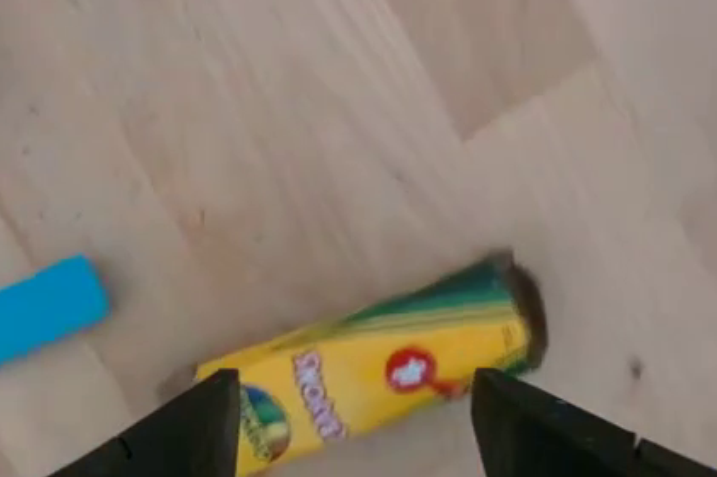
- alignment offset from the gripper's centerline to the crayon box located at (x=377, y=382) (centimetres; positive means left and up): (-1.1, -2.4)
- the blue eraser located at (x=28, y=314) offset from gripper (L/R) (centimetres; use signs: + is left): 9.8
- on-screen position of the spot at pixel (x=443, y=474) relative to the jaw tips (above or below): below
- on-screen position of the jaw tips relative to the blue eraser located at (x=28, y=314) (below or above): below
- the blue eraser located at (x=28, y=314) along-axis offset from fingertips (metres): 0.066
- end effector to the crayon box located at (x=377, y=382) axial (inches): 1.9
